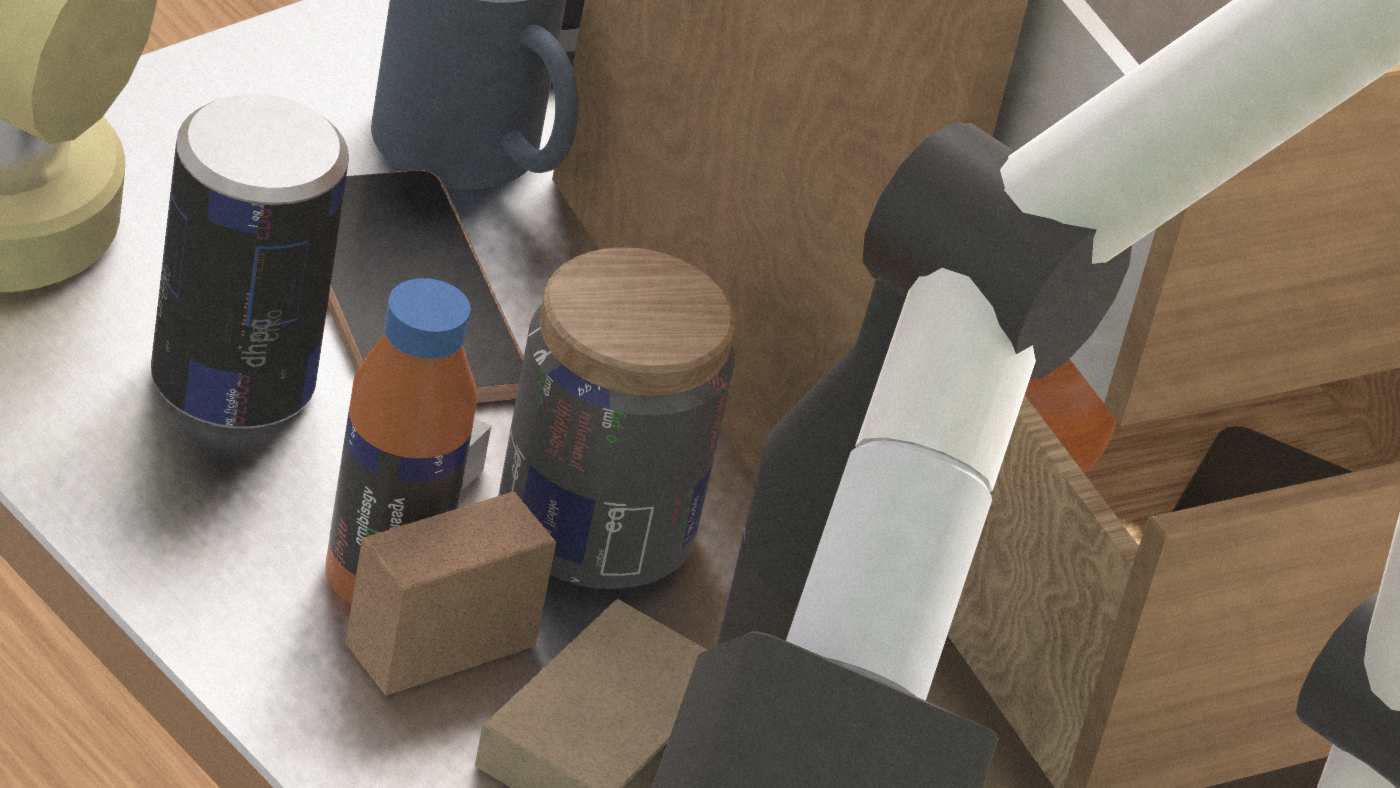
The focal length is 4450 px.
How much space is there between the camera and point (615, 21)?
71.82 inches

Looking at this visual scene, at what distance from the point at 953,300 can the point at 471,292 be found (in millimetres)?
585

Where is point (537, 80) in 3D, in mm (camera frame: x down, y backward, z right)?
(-132, -1873, -68)

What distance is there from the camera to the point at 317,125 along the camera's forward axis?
1709mm

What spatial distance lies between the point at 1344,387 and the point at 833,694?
670 mm

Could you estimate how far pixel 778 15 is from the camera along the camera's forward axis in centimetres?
169.5

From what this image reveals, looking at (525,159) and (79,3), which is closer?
(79,3)

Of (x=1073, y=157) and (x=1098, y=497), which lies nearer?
(x=1073, y=157)

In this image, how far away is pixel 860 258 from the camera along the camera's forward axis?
1.671m

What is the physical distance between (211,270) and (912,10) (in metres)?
0.295

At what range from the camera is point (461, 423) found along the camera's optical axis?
1636mm

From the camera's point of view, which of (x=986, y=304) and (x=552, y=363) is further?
(x=552, y=363)

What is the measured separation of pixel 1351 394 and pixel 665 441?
0.333 meters

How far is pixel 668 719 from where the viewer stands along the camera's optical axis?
1.637m

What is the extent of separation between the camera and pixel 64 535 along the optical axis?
5.547ft

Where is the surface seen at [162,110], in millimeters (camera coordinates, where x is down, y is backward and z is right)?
(-121, -1899, -230)

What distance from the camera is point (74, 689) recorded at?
8.691ft
